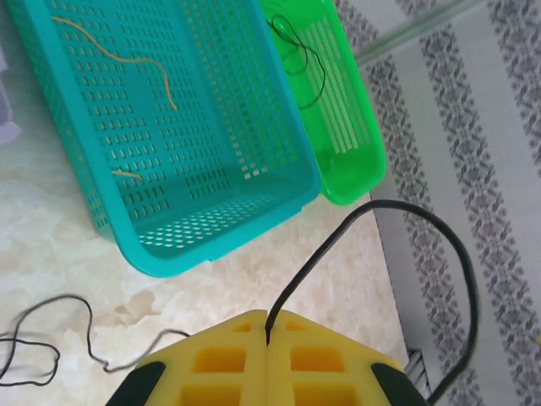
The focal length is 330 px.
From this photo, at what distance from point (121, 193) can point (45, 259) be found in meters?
0.086

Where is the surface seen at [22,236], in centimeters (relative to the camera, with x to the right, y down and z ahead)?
(-18.8, 2.4, 25.5)

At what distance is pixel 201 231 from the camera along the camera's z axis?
0.291 m

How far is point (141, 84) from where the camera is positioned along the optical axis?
1.189ft

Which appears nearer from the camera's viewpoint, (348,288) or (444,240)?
(348,288)

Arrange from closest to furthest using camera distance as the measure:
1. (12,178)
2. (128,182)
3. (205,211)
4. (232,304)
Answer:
(12,178) → (128,182) → (205,211) → (232,304)

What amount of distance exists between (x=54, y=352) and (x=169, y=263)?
125 millimetres

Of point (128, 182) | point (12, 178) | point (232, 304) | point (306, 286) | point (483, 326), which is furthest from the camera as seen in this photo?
point (483, 326)

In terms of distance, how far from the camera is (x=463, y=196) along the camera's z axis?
0.713 metres

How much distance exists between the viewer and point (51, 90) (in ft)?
0.845

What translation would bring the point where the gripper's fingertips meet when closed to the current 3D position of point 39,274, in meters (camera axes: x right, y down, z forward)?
(-0.178, 0.020, 0.164)

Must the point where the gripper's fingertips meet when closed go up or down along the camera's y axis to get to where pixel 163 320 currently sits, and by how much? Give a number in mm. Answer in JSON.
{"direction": "down", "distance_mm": 78}

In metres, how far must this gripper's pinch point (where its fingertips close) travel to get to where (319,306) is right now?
0.456

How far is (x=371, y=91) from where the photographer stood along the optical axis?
0.837m

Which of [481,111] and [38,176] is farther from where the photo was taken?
[481,111]

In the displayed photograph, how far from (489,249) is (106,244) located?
725 millimetres

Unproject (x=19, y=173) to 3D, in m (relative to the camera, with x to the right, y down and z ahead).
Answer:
(-0.196, -0.026, 0.263)

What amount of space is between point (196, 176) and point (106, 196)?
192 mm

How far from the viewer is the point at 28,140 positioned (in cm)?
27.3

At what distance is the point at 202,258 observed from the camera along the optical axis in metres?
0.250

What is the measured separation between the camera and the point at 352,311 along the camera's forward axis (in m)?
0.594

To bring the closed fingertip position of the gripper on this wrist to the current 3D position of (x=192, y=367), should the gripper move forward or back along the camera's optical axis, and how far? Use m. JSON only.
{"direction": "back", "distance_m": 0.028}

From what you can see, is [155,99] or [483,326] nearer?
[155,99]

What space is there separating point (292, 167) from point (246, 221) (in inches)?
5.24

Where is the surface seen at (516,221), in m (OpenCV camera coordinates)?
(0.500, 0.031, 0.655)

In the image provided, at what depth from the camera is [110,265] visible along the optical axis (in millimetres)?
300

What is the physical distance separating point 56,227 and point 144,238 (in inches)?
2.80
